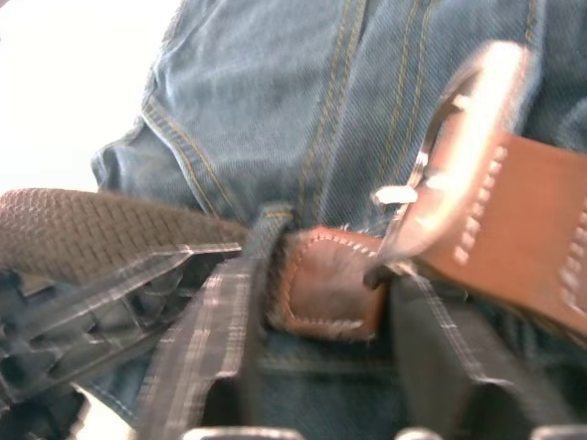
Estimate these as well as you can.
Measured in 3D, the distance from the spot at 201,54 to the spot at 88,79 is 166 mm.
Of the spot at 88,79 and the spot at 201,54, the camera is closer to the spot at 201,54.
The scene depth at the spot at 401,164 is 121 mm.
